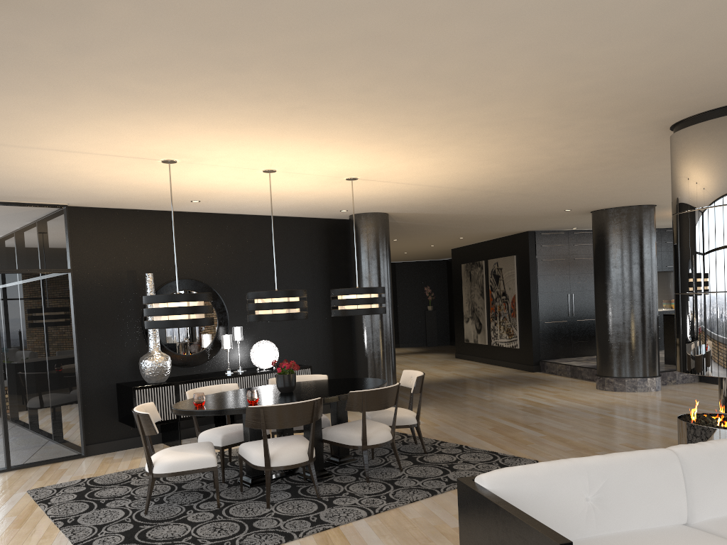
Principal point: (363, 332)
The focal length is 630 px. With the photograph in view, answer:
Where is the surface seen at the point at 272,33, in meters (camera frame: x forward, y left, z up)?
(2.74, 0.40, 1.31)

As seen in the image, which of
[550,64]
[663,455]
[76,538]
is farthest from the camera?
[76,538]

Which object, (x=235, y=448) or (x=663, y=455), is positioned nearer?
(x=663, y=455)

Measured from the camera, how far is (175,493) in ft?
17.2

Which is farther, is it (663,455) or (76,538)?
(76,538)

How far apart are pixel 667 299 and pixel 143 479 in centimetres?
1193

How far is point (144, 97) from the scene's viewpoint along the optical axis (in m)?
3.47

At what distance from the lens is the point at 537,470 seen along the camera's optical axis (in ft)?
8.83

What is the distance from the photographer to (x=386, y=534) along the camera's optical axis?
4159 mm

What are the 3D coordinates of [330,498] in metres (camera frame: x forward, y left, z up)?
(4.92, 0.26, -1.30)

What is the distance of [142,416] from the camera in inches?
184

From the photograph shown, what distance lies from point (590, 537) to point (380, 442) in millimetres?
2835

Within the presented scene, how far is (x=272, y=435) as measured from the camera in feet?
19.7

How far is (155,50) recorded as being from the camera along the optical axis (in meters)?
2.86

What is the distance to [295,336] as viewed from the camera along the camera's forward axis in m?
8.49

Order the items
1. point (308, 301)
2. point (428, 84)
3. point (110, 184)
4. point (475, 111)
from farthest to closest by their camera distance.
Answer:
1. point (308, 301)
2. point (110, 184)
3. point (475, 111)
4. point (428, 84)

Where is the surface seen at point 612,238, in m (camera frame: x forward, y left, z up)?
(9.28, -3.68, 1.40)

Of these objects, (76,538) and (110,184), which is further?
(110,184)

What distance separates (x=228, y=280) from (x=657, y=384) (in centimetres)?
636

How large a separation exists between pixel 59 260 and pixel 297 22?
199 inches

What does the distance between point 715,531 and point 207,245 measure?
251 inches

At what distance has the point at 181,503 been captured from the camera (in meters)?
4.99

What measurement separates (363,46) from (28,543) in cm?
388
